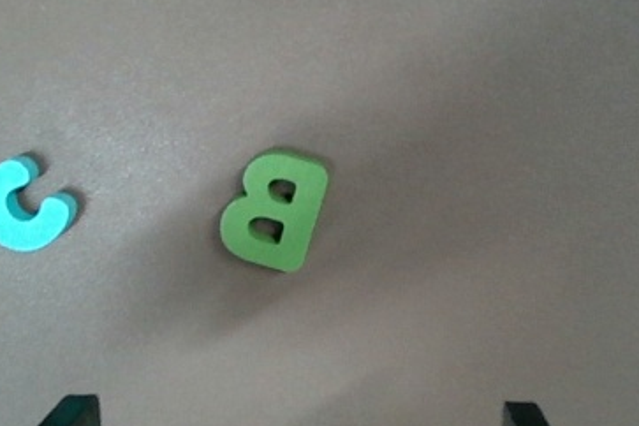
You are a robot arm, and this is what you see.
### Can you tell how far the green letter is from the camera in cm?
19.2 cm

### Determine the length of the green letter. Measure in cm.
3.2 cm

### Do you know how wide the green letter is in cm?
2.2 cm

